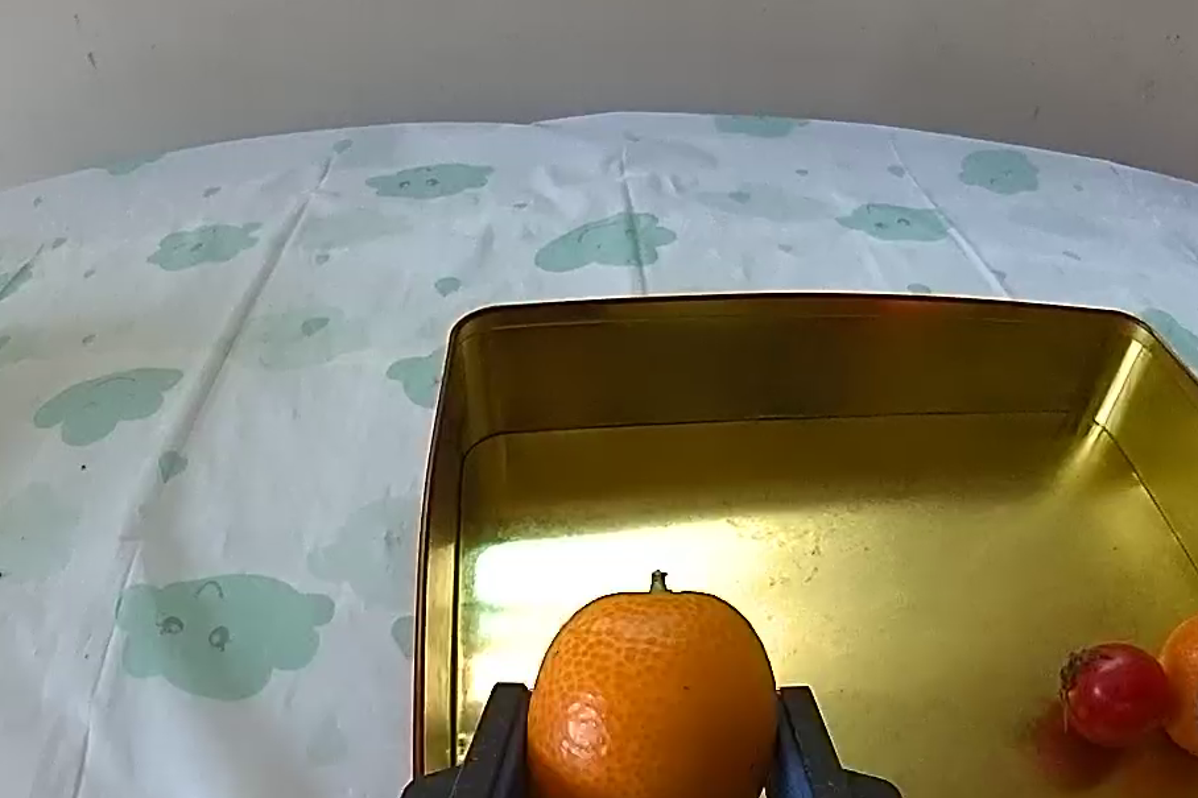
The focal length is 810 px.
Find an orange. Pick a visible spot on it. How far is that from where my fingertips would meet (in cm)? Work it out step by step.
Where the fingertips would meet: pixel (649, 707), depth: about 13.1 cm
Orange: pixel (655, 689), depth: about 9.9 cm
Ahead = object depth - fingertip depth = 9.9 - 13.1 = -3.2 cm
Right of the fingertips: about 0.1 cm
Down from the fingertips: about -1.1 cm
Straight-line distance = sqrt(ahead^2 + right^2 + down^2) = sqrt((-3.2)^2 + 0.1^2 + (-1.1)^2) = 3.4 cm
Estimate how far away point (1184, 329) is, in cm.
34.4
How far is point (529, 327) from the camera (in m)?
0.23
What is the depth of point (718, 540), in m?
0.23
